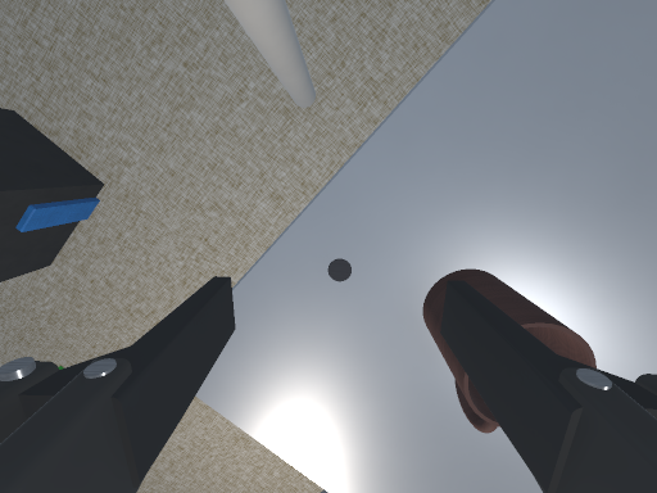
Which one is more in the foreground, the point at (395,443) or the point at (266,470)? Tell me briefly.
It looks like the point at (395,443) is nearer.

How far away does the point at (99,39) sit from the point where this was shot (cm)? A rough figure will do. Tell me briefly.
107 cm, roughly.

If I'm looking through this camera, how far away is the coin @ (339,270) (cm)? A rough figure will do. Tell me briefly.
Estimated at 29 cm.

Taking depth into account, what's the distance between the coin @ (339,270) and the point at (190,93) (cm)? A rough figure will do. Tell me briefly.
It comes to 117 cm.

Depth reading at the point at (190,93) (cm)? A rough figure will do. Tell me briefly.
Roughly 111 cm.

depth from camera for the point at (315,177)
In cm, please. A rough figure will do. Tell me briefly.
Its depth is about 117 cm.

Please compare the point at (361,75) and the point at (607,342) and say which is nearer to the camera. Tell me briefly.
I'd say the point at (607,342).

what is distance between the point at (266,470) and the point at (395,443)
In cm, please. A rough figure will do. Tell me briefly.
That's roughly 170 cm.

